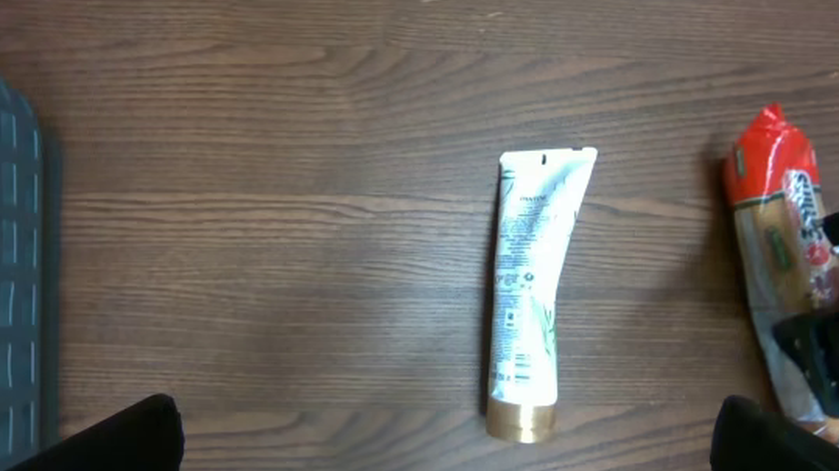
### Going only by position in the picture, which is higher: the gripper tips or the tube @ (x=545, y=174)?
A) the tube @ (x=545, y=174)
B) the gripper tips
A

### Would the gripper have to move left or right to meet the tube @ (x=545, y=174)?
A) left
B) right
B

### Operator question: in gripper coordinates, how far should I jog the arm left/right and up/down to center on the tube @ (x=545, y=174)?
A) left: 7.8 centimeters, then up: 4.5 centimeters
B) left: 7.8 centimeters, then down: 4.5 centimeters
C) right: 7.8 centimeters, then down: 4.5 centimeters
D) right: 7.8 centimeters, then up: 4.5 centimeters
C

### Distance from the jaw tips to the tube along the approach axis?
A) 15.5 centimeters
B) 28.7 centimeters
B

